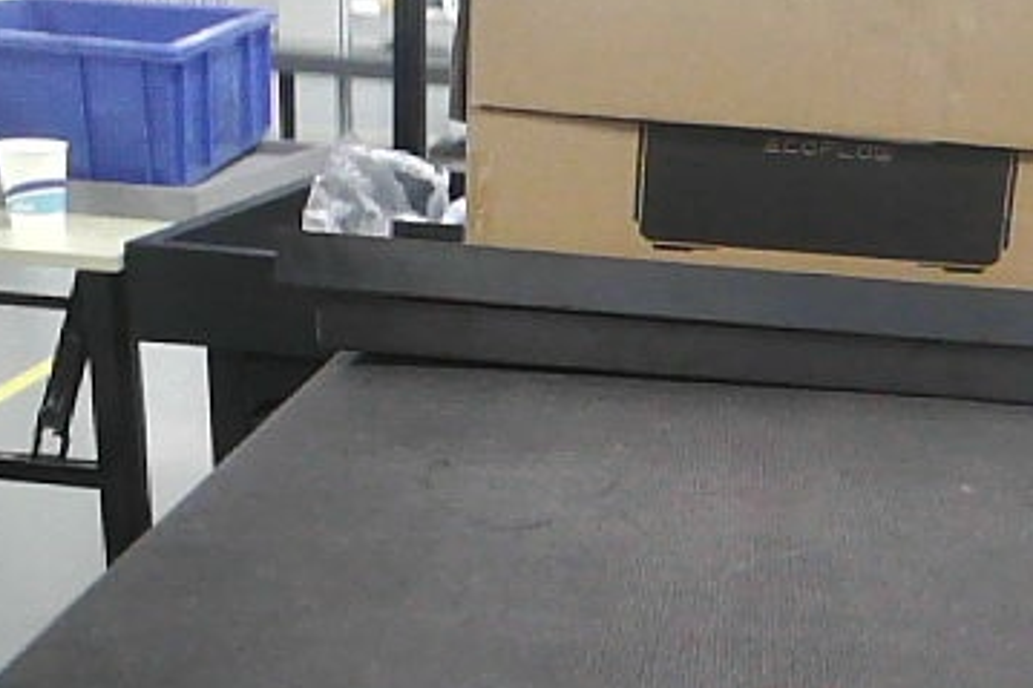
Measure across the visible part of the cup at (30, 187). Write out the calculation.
Actual size ≈ 7.5 cm
Edges: (30, 139), (30, 225)
Size in the image = 225 − 139 = 86 px
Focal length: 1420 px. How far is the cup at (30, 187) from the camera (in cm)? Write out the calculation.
Depth = focal length × actual size / size in the image = 1420 × 7.5 / 86 = 123.8 cm
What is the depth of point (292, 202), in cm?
135.4
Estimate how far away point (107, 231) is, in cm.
125.8
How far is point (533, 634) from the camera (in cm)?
57.6
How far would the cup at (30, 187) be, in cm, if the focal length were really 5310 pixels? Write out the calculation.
Depth = focal length × actual size / size in the image = 5310 × 7.5 / 86 = 463.1 cm
